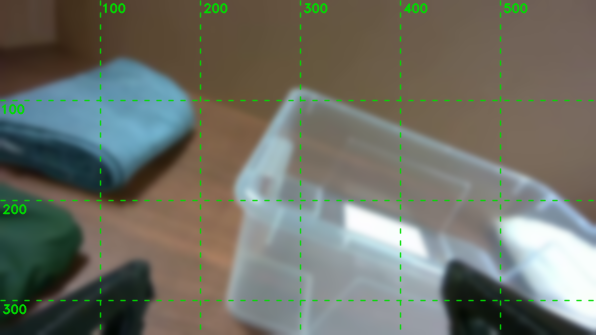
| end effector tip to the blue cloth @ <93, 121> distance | 34 centimetres. |
